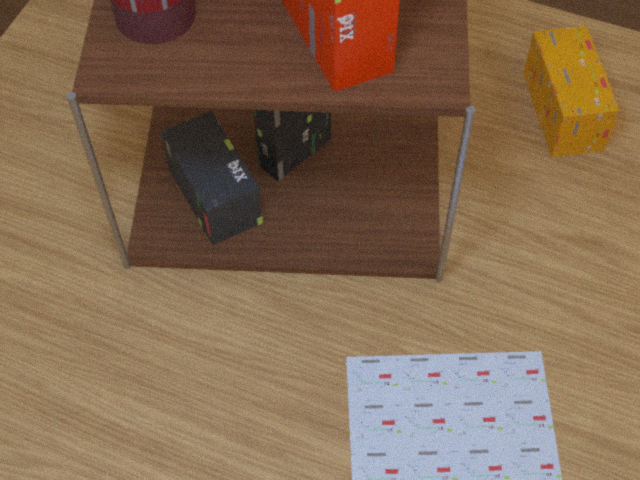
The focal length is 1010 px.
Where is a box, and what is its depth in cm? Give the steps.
Position in the image: (570, 91)
Opposite edges: (550, 30), (591, 152)
Apparent size = √((591 - 550)² + (152 - 30)²) = 129 px
Actual size ≈ 15.6 cm
Distance = focal length × actual size / apparent size = 1010 × 15.6 / 129 = 122.1 cm
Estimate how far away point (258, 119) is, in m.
1.125
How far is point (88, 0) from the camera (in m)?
1.373
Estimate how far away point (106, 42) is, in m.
0.931
